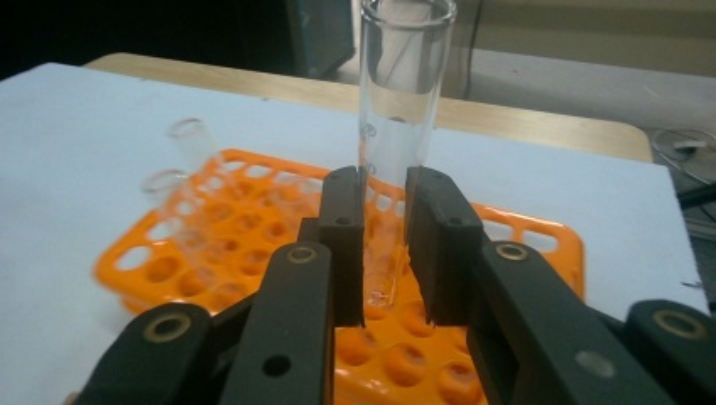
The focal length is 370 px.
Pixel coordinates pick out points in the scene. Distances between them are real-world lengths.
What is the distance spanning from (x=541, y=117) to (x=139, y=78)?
517 millimetres

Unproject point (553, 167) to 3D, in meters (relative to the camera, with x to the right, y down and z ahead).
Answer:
(0.167, -0.029, 0.312)

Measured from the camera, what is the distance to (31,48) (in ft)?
2.553

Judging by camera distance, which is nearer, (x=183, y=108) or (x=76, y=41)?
(x=183, y=108)

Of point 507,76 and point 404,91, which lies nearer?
point 404,91

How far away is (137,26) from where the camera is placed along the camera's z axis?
1.001m

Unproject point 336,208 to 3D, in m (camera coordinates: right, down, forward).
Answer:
(-0.005, 0.001, 0.082)

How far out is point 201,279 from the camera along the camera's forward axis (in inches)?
7.42

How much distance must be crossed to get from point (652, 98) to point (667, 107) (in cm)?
8.6

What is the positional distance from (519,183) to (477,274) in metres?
0.252

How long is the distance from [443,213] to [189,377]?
5.6 centimetres

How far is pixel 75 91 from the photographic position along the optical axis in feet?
1.566

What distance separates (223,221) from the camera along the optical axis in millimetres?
218

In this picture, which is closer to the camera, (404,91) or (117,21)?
(404,91)

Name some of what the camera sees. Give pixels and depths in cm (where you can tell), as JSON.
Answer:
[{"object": "clear glass test tube", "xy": [397, 127]}, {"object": "orange rack", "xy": [571, 260], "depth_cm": 18.4}]

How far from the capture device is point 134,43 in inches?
39.40

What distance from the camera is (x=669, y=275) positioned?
0.757ft

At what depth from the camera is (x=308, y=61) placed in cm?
162.1
